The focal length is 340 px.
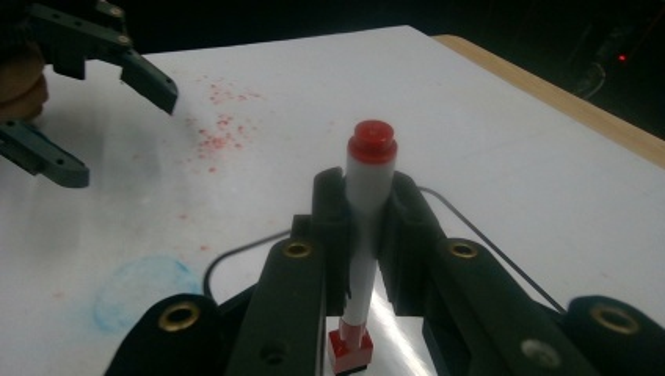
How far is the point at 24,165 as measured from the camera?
0.562ft

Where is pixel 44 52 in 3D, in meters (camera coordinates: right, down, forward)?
(-0.180, -0.085, 0.212)

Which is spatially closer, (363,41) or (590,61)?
(363,41)

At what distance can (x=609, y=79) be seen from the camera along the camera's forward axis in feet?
5.016

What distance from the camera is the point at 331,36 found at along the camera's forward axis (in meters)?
0.442

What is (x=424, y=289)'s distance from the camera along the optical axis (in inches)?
3.08

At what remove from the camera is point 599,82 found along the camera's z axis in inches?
59.92

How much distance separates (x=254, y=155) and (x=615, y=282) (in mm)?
244

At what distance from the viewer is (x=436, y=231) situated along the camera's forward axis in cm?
7.6

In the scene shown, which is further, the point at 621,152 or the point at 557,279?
the point at 621,152

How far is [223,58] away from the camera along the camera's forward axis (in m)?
0.373

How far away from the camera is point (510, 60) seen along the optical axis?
139.9cm

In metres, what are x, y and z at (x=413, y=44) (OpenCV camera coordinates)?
(0.107, -0.188, 0.447)

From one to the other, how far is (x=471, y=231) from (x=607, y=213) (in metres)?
0.110

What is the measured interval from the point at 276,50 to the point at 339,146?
194 mm

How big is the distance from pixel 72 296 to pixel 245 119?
17.5 cm

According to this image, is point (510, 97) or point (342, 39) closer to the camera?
point (510, 97)

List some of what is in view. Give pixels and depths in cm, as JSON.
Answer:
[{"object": "red-capped marker", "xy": [369, 168], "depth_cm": 7.9}]
